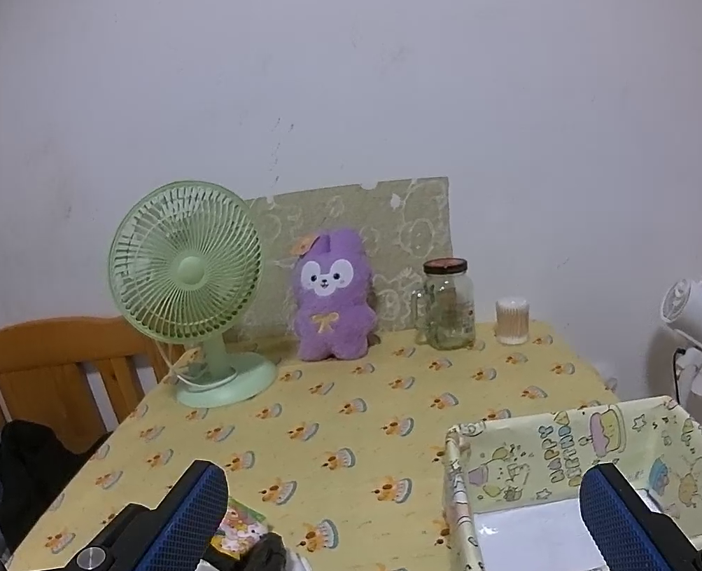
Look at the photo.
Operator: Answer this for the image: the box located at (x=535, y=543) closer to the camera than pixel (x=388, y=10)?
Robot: Yes.
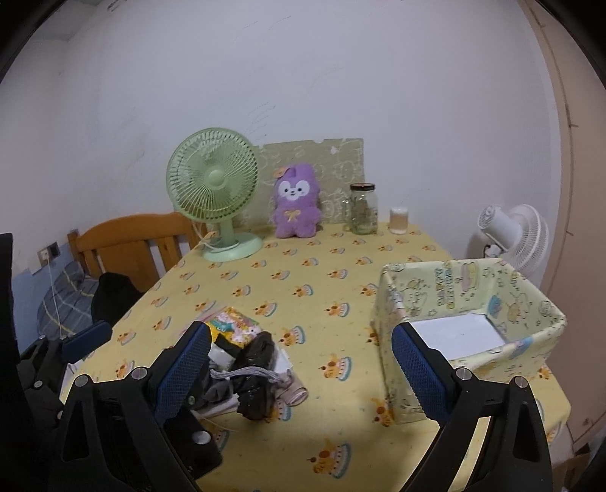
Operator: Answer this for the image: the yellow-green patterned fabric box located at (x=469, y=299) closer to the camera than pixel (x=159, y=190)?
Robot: Yes.
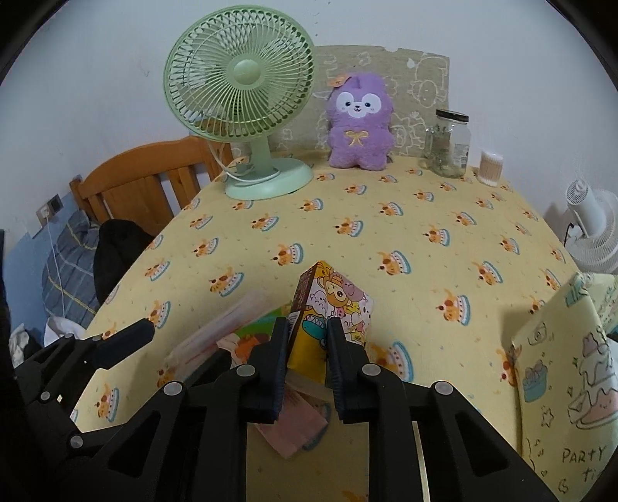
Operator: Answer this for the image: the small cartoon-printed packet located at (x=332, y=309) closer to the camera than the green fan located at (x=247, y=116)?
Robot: Yes.
